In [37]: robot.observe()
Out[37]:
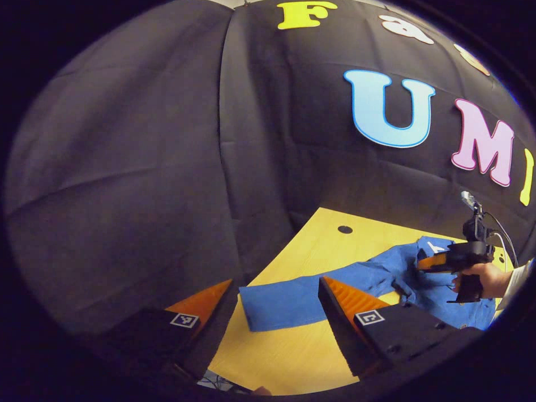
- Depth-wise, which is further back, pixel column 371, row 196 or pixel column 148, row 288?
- pixel column 371, row 196
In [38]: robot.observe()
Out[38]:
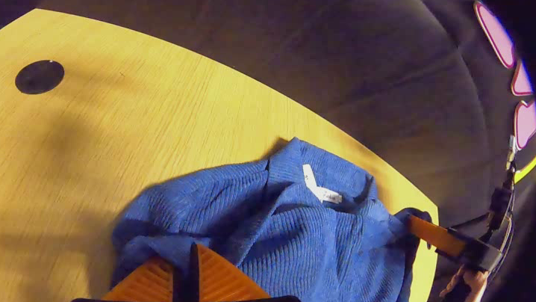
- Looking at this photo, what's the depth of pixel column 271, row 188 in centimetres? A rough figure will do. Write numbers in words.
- twenty-one centimetres
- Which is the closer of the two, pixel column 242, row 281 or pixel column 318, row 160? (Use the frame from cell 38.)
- pixel column 242, row 281
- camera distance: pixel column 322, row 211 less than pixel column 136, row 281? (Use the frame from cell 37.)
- no
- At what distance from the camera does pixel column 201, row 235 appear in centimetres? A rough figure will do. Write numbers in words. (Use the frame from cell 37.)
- fifty-eight centimetres
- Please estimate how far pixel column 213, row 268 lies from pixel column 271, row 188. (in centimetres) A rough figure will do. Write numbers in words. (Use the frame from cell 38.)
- twelve centimetres
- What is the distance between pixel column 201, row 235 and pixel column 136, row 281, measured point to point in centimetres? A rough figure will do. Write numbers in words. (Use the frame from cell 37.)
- twenty-nine centimetres
